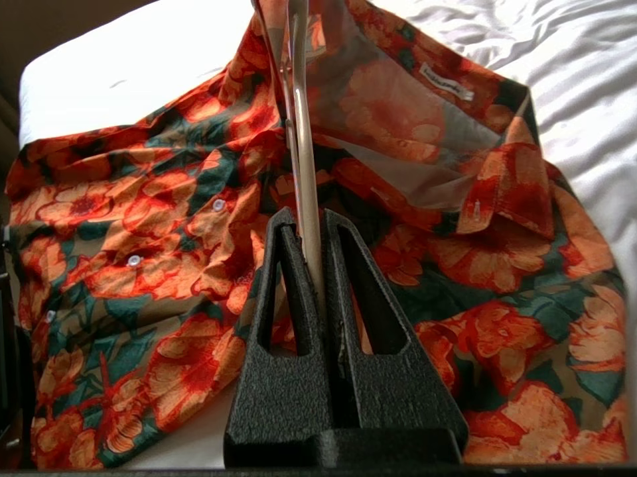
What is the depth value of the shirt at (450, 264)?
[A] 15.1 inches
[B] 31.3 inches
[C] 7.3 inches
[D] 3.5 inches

[A] 15.1 inches

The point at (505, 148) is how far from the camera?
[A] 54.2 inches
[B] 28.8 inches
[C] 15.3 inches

[C] 15.3 inches

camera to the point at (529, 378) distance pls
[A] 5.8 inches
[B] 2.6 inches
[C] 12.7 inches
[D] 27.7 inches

[C] 12.7 inches

